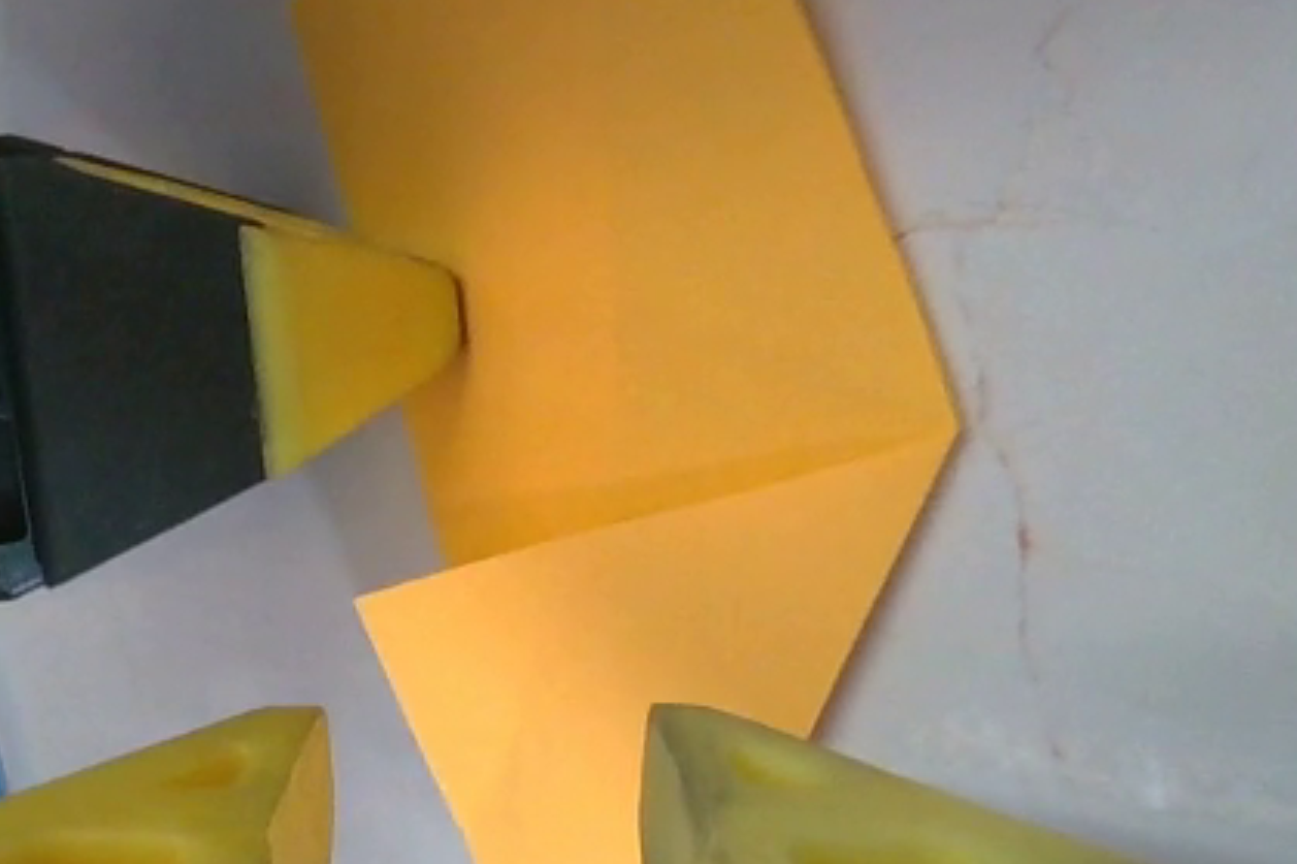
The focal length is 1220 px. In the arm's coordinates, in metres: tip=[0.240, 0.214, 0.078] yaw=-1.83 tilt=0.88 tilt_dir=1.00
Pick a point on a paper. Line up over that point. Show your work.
Paper: pixel (633, 209)
Spot straight below the gripper: (938, 543)
Gap right in the picture ≈ -0.047 m
Gap up in the picture ≈ 0.033 m
Picture right, in the arm's axes = (cos(yaw), sin(yaw)) = (cos(-1.83), sin(-1.83)) = (-0.256, -0.967)
Picture up, in the arm's axes = (-sin(yaw), cos(yaw)) = (0.967, -0.256)
Move = gap right × picture right + gap up × picture up = -0.047 × (-0.256, -0.967) + 0.033 × (0.967, -0.256) = (0.044, 0.037) m
New position = tip + move = (0.240, 0.214) + (0.044, 0.037) = (0.284, 0.251) m
Length of the move = √(0.044² + 0.037²) = 0.057 m
Lined up to begin with (within 0.02 m)? 0.057 ≥ 0.02, so no
